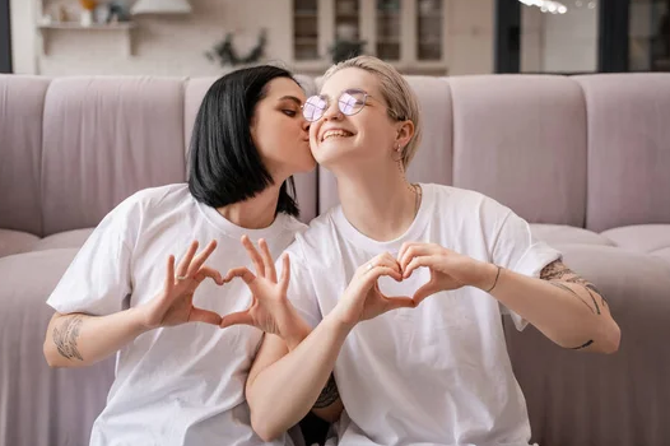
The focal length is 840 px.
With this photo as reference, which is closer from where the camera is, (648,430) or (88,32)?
(648,430)

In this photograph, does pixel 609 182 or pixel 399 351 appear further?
pixel 609 182

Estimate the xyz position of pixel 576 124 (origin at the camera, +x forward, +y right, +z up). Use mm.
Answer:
(2484, 711, 291)

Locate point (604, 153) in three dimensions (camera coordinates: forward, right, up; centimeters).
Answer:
(248, 79, 20)

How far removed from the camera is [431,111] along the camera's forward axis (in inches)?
95.8

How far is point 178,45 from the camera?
7.98m

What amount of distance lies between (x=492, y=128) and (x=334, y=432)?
1.25 meters

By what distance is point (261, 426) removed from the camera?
4.42 ft

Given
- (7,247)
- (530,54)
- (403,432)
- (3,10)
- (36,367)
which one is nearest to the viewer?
(403,432)

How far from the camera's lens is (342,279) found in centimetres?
138

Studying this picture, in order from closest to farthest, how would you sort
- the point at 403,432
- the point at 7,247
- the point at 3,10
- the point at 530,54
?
the point at 403,432
the point at 7,247
the point at 3,10
the point at 530,54

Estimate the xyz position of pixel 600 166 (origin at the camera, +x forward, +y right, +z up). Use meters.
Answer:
(2.47, 0.78, 0.17)

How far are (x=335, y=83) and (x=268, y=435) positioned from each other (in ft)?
1.94

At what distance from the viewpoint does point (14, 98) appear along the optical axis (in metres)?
2.41

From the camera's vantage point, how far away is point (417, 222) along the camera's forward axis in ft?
4.60

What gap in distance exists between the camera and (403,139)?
1.45 m

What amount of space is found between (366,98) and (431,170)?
40.6 inches

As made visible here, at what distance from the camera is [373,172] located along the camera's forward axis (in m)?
1.40

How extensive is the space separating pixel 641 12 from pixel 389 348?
4266 mm

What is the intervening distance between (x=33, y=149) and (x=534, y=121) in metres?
1.45

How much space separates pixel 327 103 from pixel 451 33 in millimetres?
6866

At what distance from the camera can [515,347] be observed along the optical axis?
1.72 metres

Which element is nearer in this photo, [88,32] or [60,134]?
[60,134]
